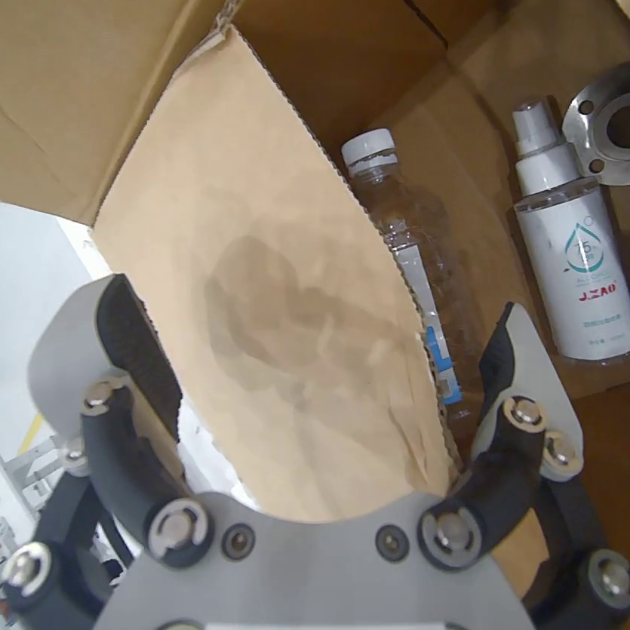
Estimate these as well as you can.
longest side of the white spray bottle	14 cm.
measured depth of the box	14 cm.
